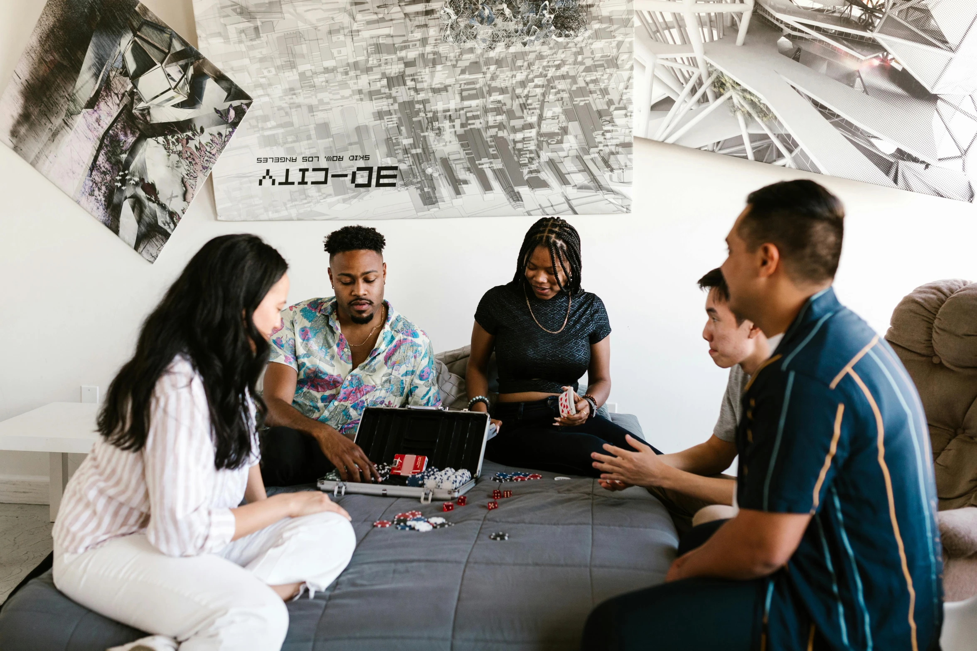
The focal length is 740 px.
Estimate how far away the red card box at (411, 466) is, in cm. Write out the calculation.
Endpoints: (393, 462), (426, 465)
True size ~ 10.1 cm
Apparent size = sqrt((426 - 393)**2 + (465 - 462)**2) = 33 px
Depth = focal length * true size / apparent size = 740 * 10.1 / 33 = 226.5 cm
